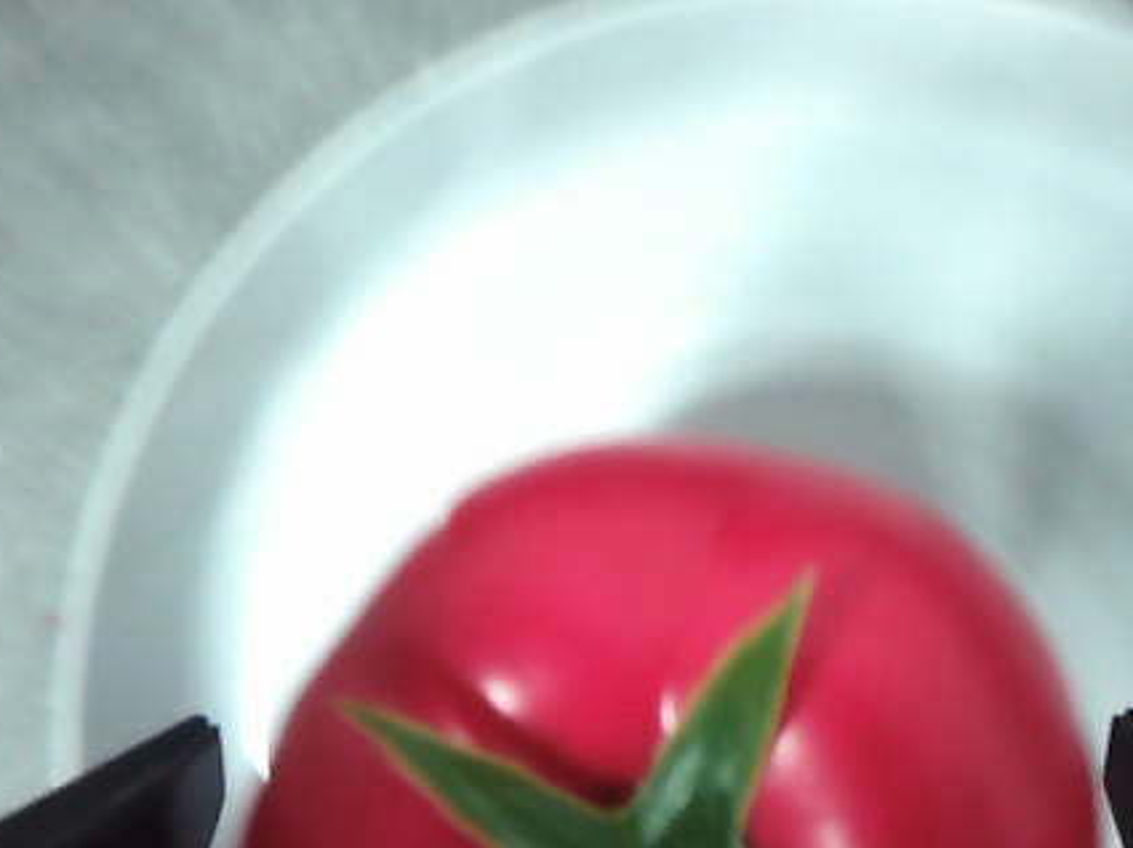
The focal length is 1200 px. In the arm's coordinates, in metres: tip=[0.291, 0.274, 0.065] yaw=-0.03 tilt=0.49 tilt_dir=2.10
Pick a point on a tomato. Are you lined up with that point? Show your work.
Tomato: pixel (662, 726)
Spot straight below the gripper: (673, 752)
Offset right in the picture ≈ 0.005 m
Offset up in the picture ≈ 0.007 m
Picture right, in the arm's axes = (cos(yaw), sin(yaw)) = (cos(-0.03), sin(-0.03)) = (1.000, -0.030)
Picture up, in the arm's axes = (-sin(yaw), cos(yaw)) = (0.030, 1.000)
Move = offset right × picture right + offset up × picture up = 0.005 × (1.000, -0.030) + 0.007 × (0.030, 1.000) = (0.005, 0.007) m
Goal = tip + move = (0.291, 0.274) + (0.005, 0.007) = (0.296, 0.281) m
Length of the move = √(0.005² + 0.007²) = 0.009 m
Lined up (within 0.02 m)? 0.009 < 0.02, so yes
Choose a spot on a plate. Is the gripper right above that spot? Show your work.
Plate: pixel (593, 254)
Spot straight below the gripper: (673, 752)
Offset right in the picture ≈ -0.020 m
Offset up in the picture ≈ 0.058 m
Picture right, in the arm's axes = (cos(yaw), sin(yaw)) = (cos(-0.03), sin(-0.03)) = (1.000, -0.030)
Picture up, in the arm's axes = (-sin(yaw), cos(yaw)) = (0.030, 1.000)
Move = offset right × picture right + offset up × picture up = -0.020 × (1.000, -0.030) + 0.058 × (0.030, 1.000) = (-0.018, 0.059) m
Goal = tip + move = (0.291, 0.274) + (-0.018, 0.059) = (0.273, 0.333) m
Length of the move = √((-0.018)² + 0.059²) = 0.062 m
Lined up (within 0.02 m)? 0.062 ≥ 0.02, so no
